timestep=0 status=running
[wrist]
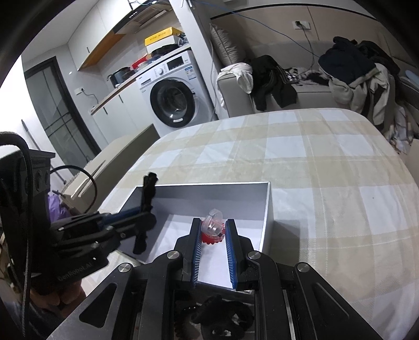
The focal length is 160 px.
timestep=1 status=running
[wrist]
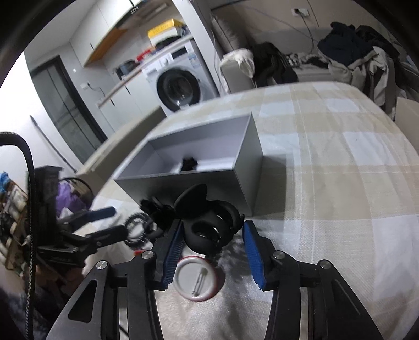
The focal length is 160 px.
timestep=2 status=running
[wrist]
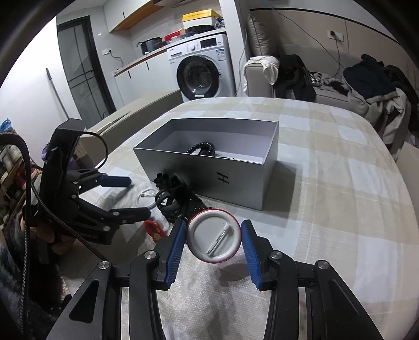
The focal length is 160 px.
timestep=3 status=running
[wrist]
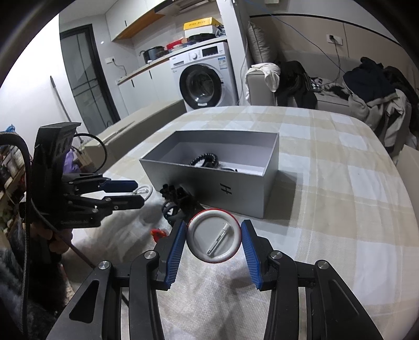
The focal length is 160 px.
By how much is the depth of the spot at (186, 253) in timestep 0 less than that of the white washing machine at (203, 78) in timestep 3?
48.0 inches

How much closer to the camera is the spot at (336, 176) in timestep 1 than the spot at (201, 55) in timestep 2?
36.6 inches

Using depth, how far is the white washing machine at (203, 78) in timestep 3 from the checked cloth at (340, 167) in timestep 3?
58.3 inches

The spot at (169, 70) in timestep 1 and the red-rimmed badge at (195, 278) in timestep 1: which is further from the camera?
The spot at (169, 70) in timestep 1

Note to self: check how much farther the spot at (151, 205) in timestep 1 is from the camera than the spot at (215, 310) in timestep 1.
2.4 inches

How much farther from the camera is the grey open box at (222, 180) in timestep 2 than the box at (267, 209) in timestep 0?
2.0 inches

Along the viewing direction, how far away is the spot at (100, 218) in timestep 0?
5.7 inches

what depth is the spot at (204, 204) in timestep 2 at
7.8 inches

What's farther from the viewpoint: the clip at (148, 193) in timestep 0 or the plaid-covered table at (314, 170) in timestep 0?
The plaid-covered table

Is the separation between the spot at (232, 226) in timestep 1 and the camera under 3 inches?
No

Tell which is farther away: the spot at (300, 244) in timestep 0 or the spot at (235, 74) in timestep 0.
The spot at (235, 74) in timestep 0

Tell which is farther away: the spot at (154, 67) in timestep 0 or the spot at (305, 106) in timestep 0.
The spot at (154, 67) in timestep 0

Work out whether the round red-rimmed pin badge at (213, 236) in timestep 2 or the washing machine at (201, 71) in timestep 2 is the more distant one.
The washing machine

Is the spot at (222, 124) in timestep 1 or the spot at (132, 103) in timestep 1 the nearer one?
The spot at (222, 124) in timestep 1

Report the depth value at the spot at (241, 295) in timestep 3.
4.8 inches

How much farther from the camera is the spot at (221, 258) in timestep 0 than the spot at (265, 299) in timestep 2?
2.4 inches

